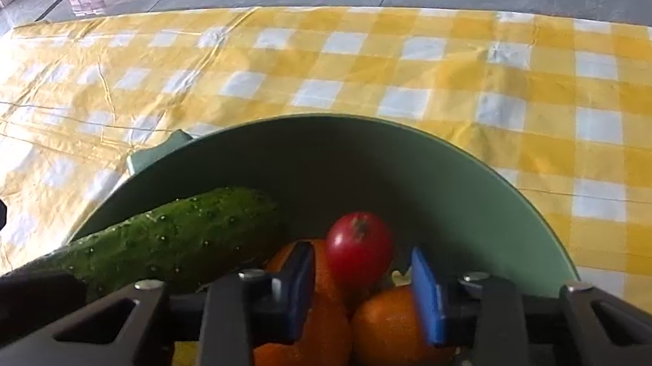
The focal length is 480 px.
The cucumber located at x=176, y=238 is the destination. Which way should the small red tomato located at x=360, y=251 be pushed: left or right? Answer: left
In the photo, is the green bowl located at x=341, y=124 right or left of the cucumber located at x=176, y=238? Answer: right
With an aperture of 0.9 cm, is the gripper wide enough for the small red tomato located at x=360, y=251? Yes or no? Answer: no
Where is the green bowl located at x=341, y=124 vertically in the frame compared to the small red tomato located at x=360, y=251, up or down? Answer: up
